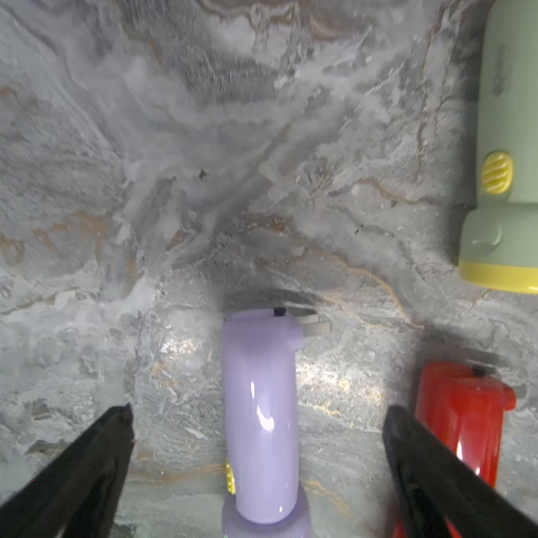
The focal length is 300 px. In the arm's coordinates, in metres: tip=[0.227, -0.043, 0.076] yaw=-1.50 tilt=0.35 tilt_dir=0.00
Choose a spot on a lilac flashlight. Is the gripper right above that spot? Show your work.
Lilac flashlight: pixel (260, 419)
Spot straight below the gripper: (255, 365)
Error right in the image ≈ 0.002 m
Error up in the image ≈ -0.023 m
Image right, in the arm's axes = (cos(yaw), sin(yaw)) = (cos(-1.50), sin(-1.50)) = (0.071, -0.997)
Image up, in the arm's axes = (-sin(yaw), cos(yaw)) = (0.997, 0.071)
Move = error right * image right + error up * image up = 0.002 * (0.071, -0.997) + (-0.023) * (0.997, 0.071) = (-0.023, -0.004) m
Goal = tip + move = (0.227, -0.043) + (-0.023, -0.004) = (0.204, -0.047) m
Length of the move = sqrt((-0.023)^2 + (-0.004)^2) = 0.023 m
Lined up (within 0.02 m)? 0.023 >= 0.02, so no
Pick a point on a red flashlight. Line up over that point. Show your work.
Red flashlight: pixel (462, 410)
Spot straight below the gripper: (255, 365)
Error right in the image ≈ 0.099 m
Error up in the image ≈ -0.024 m
Image right, in the arm's axes = (cos(yaw), sin(yaw)) = (cos(-1.50), sin(-1.50)) = (0.071, -0.997)
Image up, in the arm's axes = (-sin(yaw), cos(yaw)) = (0.997, 0.071)
Move = error right * image right + error up * image up = 0.099 * (0.071, -0.997) + (-0.024) * (0.997, 0.071) = (-0.017, -0.100) m
Goal = tip + move = (0.227, -0.043) + (-0.017, -0.100) = (0.210, -0.143) m
Length of the move = sqrt((-0.017)^2 + (-0.100)^2) = 0.101 m
Lined up before the move (within 0.02 m)? 0.101 >= 0.02, so no
